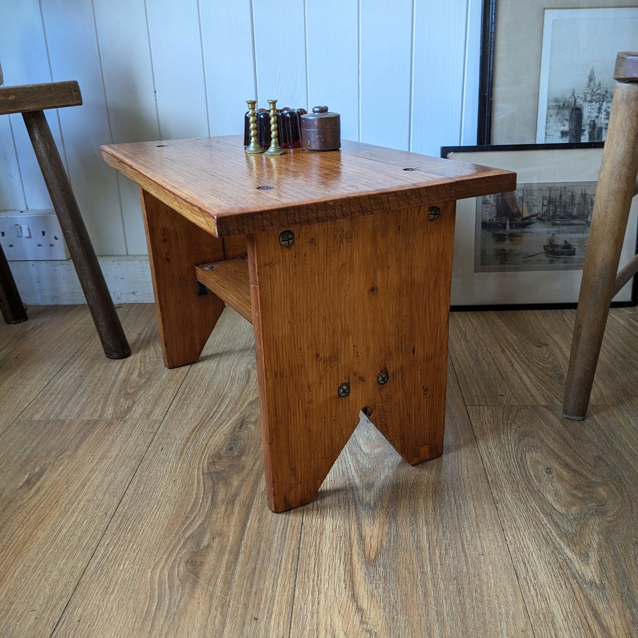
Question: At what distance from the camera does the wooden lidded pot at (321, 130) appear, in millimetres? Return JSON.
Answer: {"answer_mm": 1259}

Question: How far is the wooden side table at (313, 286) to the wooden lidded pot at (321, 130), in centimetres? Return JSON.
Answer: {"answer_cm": 30.4}

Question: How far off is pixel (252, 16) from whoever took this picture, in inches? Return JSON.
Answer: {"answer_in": 60.4}

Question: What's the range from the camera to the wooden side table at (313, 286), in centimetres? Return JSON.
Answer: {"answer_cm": 103.2}

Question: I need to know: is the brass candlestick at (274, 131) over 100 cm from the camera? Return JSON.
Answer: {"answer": true}

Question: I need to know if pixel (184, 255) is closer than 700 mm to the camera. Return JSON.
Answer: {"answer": false}

